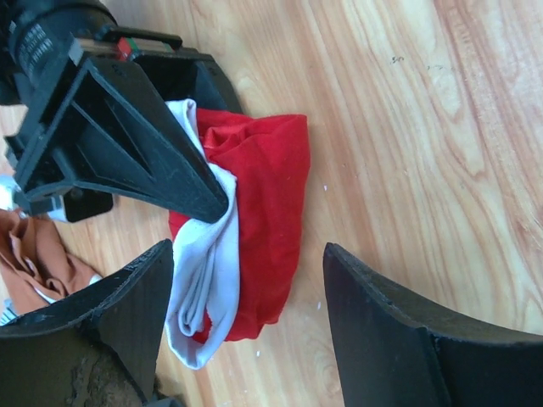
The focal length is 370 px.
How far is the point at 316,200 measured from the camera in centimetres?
18.6

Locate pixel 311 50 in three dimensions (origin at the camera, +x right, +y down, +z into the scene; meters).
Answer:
(0.019, -0.075, 0.182)

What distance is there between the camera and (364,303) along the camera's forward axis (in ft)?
0.320

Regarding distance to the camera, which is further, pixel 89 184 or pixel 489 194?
pixel 89 184

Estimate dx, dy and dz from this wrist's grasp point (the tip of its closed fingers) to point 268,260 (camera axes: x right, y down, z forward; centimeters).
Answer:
(0.8, 0.7, 1.5)

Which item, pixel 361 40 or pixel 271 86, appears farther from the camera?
pixel 271 86

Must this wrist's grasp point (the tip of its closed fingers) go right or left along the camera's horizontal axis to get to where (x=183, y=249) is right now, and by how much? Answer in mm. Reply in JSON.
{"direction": "left", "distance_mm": 27}

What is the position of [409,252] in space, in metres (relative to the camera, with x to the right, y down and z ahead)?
(0.060, 0.021, 0.163)

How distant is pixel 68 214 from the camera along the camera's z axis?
245 millimetres

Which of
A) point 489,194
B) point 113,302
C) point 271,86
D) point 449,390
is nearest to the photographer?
point 449,390

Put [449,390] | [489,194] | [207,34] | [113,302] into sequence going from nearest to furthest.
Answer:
[449,390] < [113,302] < [489,194] < [207,34]

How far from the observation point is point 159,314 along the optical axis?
120 mm

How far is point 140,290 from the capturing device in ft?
0.325

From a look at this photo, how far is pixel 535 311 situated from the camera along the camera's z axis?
139 millimetres

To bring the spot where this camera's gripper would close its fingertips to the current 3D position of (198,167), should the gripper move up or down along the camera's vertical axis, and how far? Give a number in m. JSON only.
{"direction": "up", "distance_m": 0.033}

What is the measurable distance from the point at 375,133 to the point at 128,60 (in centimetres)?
11.4

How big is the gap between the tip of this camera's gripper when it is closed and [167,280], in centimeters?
3.5

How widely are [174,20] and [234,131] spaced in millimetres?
124

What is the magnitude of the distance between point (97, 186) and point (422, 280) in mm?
150

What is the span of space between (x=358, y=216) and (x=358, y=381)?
0.086 metres

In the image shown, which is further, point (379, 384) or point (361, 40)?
point (361, 40)

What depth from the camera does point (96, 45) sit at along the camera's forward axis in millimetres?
150

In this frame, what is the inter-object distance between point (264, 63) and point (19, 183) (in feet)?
0.455

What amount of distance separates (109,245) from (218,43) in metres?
0.184

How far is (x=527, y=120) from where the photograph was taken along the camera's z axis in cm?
13.6

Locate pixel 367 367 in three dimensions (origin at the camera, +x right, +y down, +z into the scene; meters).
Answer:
(0.025, 0.042, 0.095)

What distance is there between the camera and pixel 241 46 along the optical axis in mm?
205
